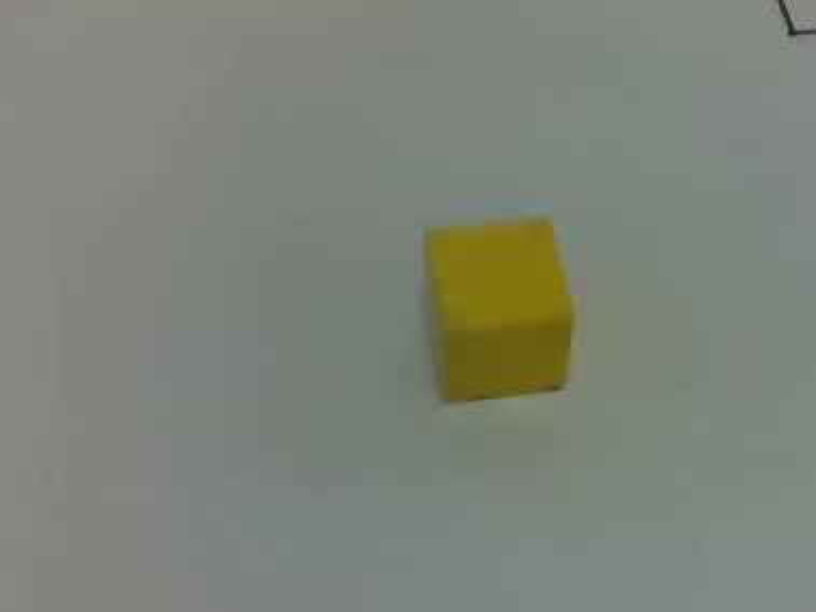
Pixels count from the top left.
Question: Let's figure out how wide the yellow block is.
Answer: Just about 4.0 centimeters.

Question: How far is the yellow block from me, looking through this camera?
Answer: About 38.5 centimeters.

